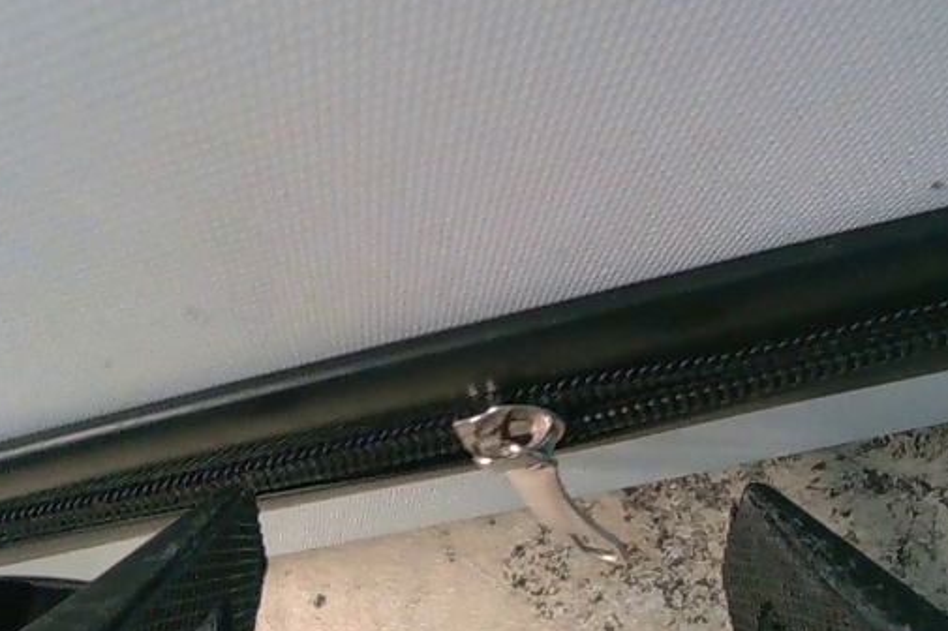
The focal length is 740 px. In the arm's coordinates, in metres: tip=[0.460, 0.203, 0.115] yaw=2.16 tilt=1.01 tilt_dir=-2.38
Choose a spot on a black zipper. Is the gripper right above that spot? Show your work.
Black zipper: pixel (781, 363)
Where the gripper would land: (609, 598)
Gap right in the picture ≈ 0.041 m
Gap up in the picture ≈ 0.025 m
Picture right, in the arm's axes = (cos(yaw), sin(yaw)) = (cos(2.16), sin(2.16)) = (-0.556, 0.831)
Picture up, in the arm's axes = (-sin(yaw), cos(yaw)) = (-0.831, -0.556)
Move = gap right × picture right + gap up × picture up = 0.041 × (-0.556, 0.831) + 0.025 × (-0.831, -0.556) = (-0.044, 0.020) m
Target = tip + move = (0.460, 0.203) + (-0.044, 0.020) = (0.416, 0.223) m
Distance to move = √((-0.044)² + 0.020²) = 0.048 m
Lined up (within 0.02 m)? 0.048 ≥ 0.02, so no
